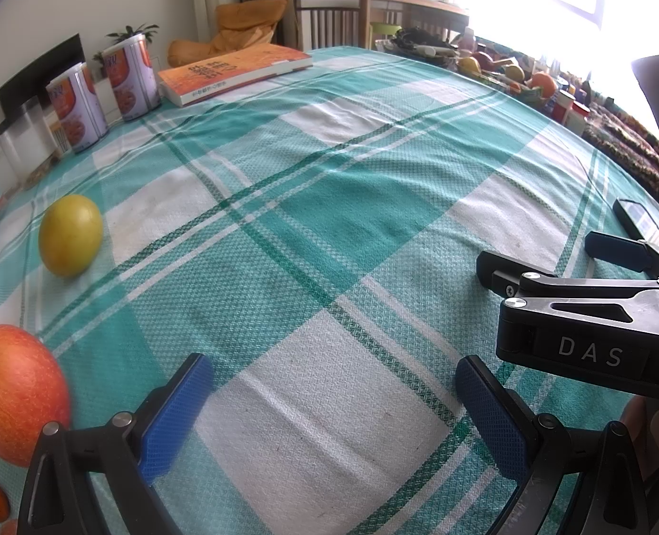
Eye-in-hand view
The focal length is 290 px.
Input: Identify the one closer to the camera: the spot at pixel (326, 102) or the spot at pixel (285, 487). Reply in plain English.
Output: Pretty sure it's the spot at pixel (285, 487).
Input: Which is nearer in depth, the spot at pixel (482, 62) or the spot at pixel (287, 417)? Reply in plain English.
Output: The spot at pixel (287, 417), it seems.
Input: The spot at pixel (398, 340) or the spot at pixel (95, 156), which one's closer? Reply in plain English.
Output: The spot at pixel (398, 340) is nearer the lens.
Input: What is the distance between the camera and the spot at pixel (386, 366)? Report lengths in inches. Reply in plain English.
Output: Depth: 4.4 in.
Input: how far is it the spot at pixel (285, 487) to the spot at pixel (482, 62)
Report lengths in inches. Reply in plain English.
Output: They're about 32.1 in apart.
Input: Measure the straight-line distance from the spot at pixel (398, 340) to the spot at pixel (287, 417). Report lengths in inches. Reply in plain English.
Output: About 2.1 in, straight-line.
